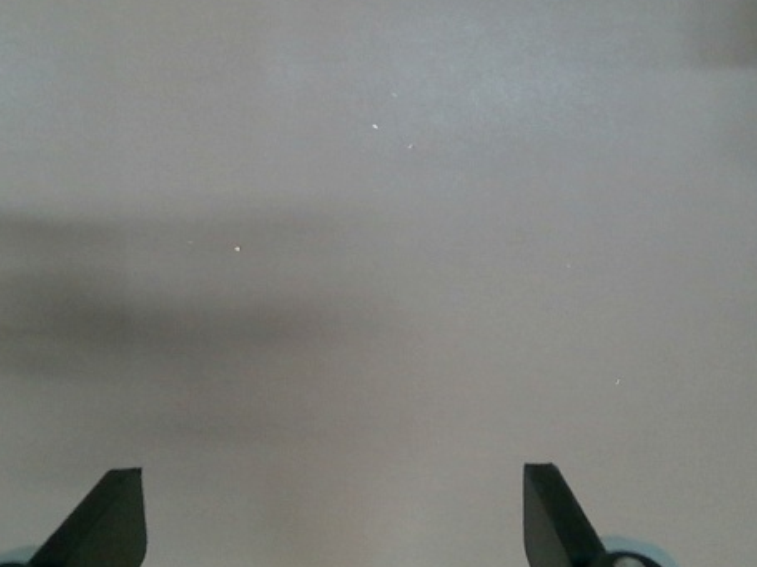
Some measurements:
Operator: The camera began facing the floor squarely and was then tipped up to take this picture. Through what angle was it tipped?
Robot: Approximately 13°.
